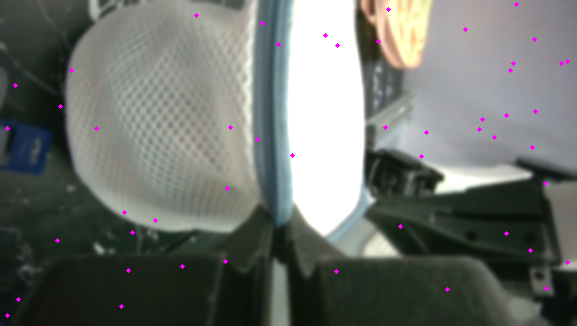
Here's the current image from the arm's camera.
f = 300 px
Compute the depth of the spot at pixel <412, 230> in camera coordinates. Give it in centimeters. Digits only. 22.4
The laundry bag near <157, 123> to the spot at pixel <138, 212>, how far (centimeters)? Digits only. 6.4
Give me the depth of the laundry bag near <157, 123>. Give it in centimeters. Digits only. 13.3
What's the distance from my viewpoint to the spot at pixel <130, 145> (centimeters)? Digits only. 14.2
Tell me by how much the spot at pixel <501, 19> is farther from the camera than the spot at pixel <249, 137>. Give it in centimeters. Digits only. 39.6
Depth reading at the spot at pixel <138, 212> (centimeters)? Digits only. 16.9
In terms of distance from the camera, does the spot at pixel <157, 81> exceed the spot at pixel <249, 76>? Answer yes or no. yes
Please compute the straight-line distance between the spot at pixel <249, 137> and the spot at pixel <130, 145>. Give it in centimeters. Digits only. 7.2
